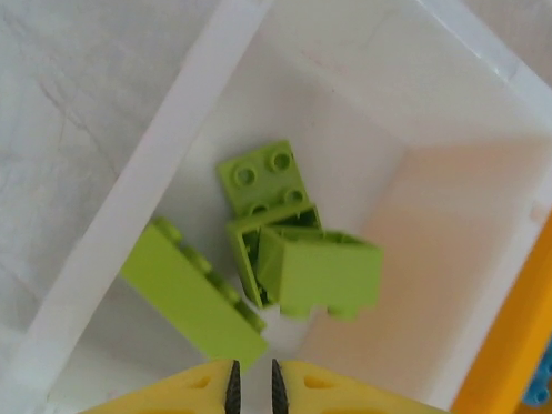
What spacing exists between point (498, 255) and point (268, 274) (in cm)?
7.3

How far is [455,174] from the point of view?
0.567ft

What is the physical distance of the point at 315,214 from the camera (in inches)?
6.35

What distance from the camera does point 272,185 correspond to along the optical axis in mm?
178

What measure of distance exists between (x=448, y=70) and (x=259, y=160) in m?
0.07

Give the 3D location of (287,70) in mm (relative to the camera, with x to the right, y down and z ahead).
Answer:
(5, -58, 187)

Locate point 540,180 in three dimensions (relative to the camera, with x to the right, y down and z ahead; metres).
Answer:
(0.084, -0.008, 0.142)

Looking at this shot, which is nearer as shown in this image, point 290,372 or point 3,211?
point 290,372

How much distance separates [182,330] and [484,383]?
105 millimetres

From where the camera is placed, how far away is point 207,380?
7.7cm

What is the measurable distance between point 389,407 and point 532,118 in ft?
0.37

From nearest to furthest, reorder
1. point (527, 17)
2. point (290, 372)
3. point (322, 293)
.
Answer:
point (290, 372)
point (322, 293)
point (527, 17)

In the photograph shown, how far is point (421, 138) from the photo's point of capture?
0.19 meters

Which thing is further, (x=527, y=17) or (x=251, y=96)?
(x=527, y=17)

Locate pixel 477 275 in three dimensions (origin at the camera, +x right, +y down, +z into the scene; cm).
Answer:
(6.4, 2.2, 14.1)

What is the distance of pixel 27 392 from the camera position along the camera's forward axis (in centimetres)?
9.4

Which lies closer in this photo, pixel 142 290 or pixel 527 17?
pixel 142 290

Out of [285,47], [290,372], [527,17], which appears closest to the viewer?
[290,372]

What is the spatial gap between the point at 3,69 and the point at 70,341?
110 mm

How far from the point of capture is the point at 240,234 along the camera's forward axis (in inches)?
6.04

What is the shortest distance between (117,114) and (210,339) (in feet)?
0.30

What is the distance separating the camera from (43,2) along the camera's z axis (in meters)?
0.15

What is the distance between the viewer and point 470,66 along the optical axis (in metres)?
0.13
